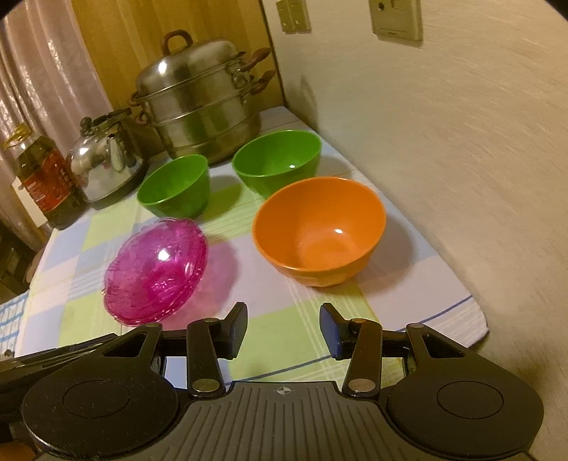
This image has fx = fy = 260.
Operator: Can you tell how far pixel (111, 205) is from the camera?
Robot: 0.628 m
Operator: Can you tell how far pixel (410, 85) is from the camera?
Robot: 0.242 m
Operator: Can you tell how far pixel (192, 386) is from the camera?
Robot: 0.055 m
